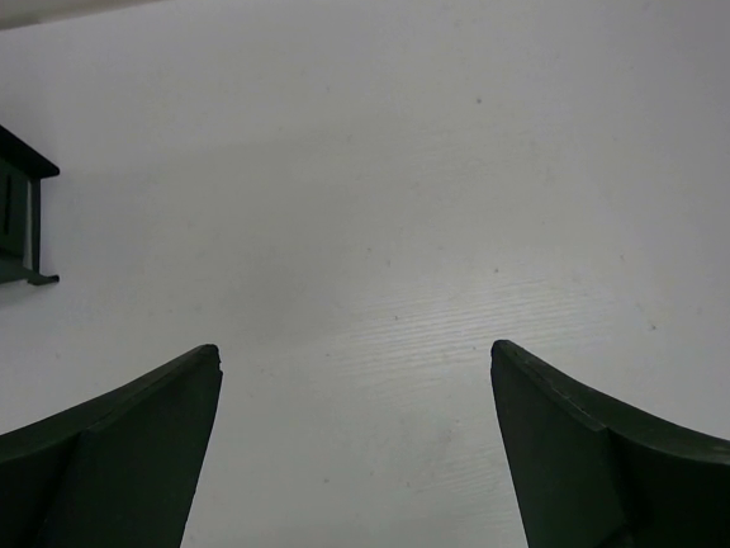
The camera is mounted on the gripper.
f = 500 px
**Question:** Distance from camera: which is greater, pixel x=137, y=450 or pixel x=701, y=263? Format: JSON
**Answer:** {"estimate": "pixel x=701, y=263"}

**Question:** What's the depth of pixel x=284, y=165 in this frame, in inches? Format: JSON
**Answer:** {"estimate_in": 17.0}

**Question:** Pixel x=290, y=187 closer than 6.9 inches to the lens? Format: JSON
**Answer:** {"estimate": false}

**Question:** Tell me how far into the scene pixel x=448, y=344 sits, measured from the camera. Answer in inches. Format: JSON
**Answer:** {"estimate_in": 14.9}

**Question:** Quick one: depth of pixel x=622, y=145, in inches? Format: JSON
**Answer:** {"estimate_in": 16.4}

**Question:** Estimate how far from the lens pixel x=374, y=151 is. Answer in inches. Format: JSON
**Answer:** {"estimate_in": 16.9}

